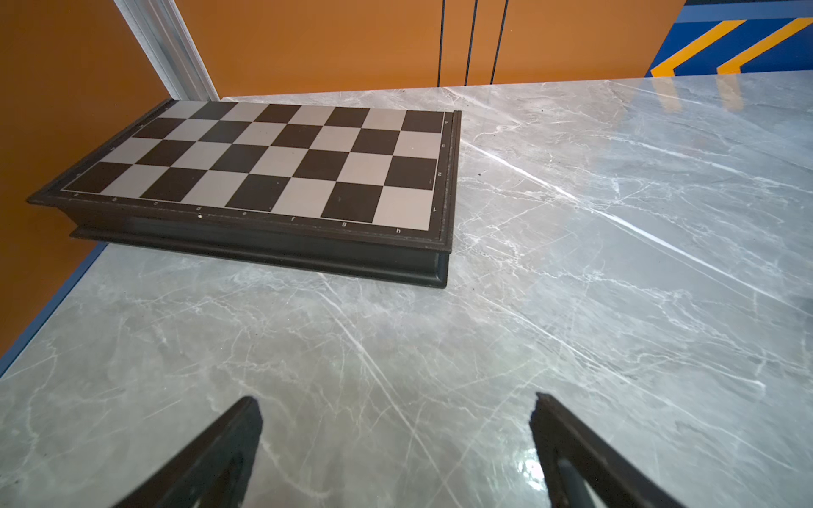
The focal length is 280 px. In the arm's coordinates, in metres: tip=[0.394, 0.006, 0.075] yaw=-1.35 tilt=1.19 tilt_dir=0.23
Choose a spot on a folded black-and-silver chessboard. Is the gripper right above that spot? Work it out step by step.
Folded black-and-silver chessboard: at (282, 168)
Where the gripper would land: (401, 445)
Gap right in the image ~ -0.090 m
Gap up in the image ~ 0.166 m
Image right, in the arm's axes = (cos(yaw), sin(yaw)) = (cos(-1.35), sin(-1.35)) = (0.219, -0.976)
Image up, in the arm's axes = (-sin(yaw), cos(yaw)) = (0.976, 0.219)
Move = gap right * image right + gap up * image up = -0.090 * (0.219, -0.976) + 0.166 * (0.976, 0.219) = (0.142, 0.124) m
Target = tip + move = (0.394, 0.006) + (0.142, 0.124) = (0.536, 0.130) m
Distance to move = sqrt(0.142**2 + 0.124**2) = 0.189 m
Lined up (within 0.02 m)? 0.189 >= 0.02, so no
